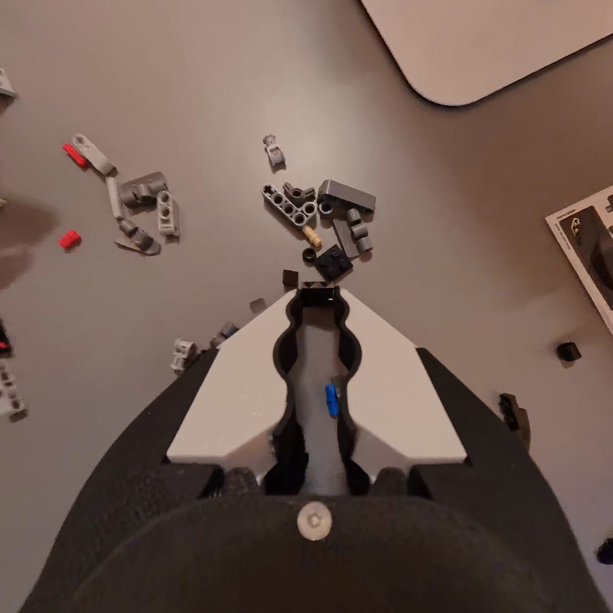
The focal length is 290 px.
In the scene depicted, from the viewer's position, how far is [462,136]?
0.171m

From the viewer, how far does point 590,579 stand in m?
0.042

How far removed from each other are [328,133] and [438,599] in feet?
0.643

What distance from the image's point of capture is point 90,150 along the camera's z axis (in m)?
0.169

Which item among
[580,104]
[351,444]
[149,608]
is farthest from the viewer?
[580,104]

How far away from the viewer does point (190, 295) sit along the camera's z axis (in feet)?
0.539

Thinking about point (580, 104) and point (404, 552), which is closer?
point (404, 552)

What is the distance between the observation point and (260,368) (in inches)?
3.39

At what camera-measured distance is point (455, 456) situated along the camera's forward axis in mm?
61

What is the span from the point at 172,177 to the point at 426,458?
0.610ft

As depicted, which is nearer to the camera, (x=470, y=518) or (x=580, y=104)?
(x=470, y=518)

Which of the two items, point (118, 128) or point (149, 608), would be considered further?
point (118, 128)

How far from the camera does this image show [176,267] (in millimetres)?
167

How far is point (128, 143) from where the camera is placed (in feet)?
0.581

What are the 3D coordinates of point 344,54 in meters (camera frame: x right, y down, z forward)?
(0.023, -0.149, 0.180)

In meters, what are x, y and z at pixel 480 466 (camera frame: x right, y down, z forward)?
(0.037, 0.034, 0.059)

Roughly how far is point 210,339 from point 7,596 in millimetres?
161

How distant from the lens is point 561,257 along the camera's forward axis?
0.159m

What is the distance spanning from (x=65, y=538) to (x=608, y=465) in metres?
0.224

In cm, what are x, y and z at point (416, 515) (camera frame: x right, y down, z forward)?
(1.9, 3.6, 4.8)

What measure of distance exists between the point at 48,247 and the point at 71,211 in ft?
0.078

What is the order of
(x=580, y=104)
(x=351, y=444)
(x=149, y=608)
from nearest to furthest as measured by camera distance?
1. (x=149, y=608)
2. (x=351, y=444)
3. (x=580, y=104)

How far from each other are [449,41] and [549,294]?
0.158 metres
